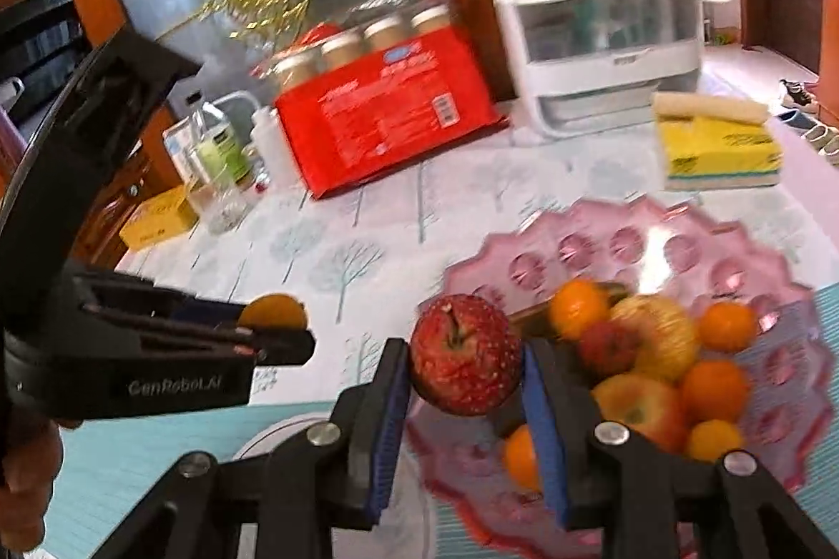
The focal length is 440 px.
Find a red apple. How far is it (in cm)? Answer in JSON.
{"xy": [465, 345], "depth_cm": 10.4}
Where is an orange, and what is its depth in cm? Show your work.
Pixel: (580, 304)
Endpoints: (552, 324), (603, 288)
Span in pixels = sqrt((603 - 552)^2 + (324 - 288)^2) = 62 px
Physical span ≈ 4.0 cm
Distance = focal length * physical span / span in pixels = 440 * 4.0 / 62 = 28.4 cm
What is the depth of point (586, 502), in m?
0.063
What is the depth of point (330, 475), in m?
0.069
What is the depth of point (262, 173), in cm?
69.9
